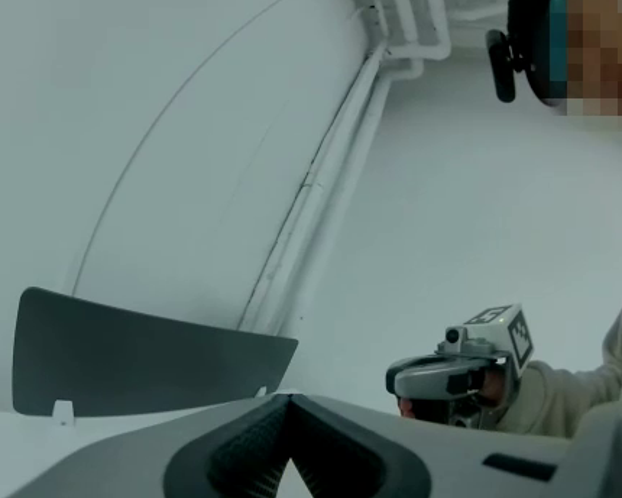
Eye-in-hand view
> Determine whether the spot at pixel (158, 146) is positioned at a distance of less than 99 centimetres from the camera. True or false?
true
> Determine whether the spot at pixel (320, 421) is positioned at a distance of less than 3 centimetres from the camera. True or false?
false
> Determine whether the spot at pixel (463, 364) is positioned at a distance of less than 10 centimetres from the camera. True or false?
false
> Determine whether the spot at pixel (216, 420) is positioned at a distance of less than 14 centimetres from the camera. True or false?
true
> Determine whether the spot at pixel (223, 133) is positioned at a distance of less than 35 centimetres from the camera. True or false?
false
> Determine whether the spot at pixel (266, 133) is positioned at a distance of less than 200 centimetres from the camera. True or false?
true
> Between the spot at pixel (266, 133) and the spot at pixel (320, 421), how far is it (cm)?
75.9
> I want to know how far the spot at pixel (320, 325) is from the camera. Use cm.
94.2
